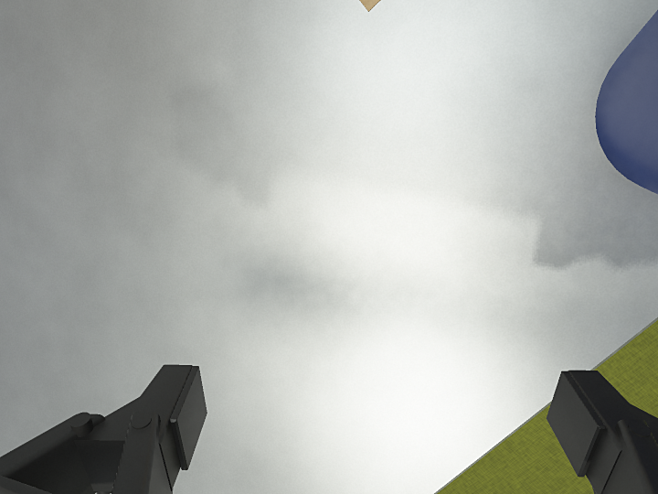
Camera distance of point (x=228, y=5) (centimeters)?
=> About 19.0 centimeters
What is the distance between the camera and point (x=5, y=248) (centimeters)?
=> About 24.7 centimeters
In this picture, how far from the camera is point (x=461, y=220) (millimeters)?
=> About 181 millimeters
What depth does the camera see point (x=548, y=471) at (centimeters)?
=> About 102.5 centimeters
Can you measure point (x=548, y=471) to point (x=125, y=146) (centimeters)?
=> About 118.4 centimeters
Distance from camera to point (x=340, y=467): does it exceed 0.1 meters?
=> Yes
